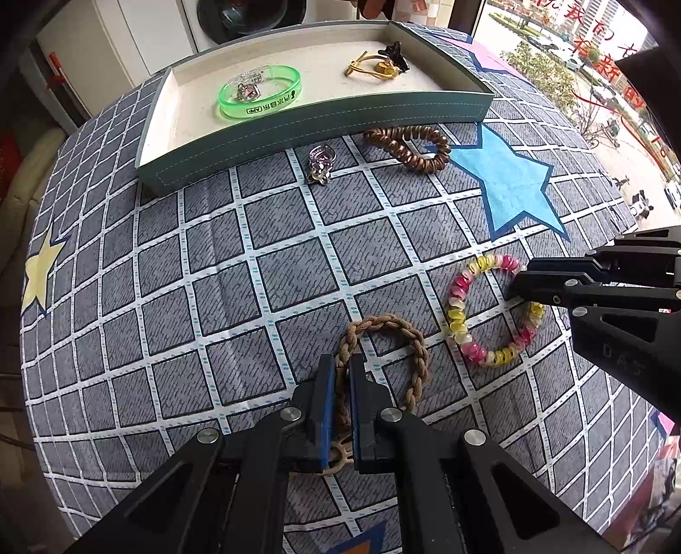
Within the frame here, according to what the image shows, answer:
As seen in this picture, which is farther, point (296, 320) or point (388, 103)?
point (388, 103)

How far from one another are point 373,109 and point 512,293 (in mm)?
156

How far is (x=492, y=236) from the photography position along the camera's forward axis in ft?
0.51

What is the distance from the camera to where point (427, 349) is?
0.13 m

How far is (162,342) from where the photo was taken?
0.432 feet

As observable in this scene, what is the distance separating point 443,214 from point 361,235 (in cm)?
5.7

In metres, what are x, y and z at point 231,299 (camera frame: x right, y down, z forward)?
(-0.061, 0.012, 0.140)

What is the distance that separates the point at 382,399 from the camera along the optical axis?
8.5 cm

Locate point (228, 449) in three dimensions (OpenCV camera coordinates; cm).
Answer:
(-3.2, 4.8, 5.9)

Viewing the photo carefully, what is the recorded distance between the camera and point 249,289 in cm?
14.1

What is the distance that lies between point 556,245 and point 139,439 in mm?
324

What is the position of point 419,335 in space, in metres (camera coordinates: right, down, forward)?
(0.040, 0.029, 0.130)

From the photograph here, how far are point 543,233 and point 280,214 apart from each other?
191 millimetres

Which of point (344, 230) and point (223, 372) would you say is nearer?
point (223, 372)

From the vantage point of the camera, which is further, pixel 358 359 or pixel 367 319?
pixel 367 319

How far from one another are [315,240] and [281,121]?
85 mm

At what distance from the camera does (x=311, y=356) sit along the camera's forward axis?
0.13 metres

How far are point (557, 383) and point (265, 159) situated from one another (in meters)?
0.26

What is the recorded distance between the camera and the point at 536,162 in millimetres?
187

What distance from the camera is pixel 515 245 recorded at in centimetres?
15.5

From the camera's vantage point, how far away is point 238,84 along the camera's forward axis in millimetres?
197

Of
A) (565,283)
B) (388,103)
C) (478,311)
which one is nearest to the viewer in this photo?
(565,283)

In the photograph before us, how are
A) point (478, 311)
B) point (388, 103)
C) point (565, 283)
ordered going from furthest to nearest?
point (388, 103) > point (478, 311) > point (565, 283)
